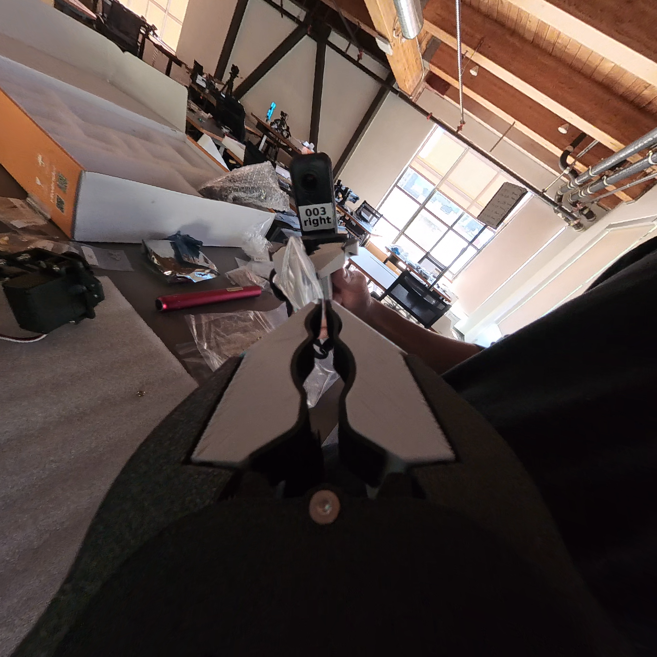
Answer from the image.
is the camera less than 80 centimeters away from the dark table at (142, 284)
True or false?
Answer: True
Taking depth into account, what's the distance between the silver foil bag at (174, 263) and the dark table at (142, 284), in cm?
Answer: 5.3 centimeters
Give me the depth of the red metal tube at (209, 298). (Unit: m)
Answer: 0.363 meters
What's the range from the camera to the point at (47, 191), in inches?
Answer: 12.2 inches
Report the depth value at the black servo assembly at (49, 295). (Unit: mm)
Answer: 211 millimeters
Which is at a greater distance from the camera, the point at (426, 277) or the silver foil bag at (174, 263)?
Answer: The point at (426, 277)
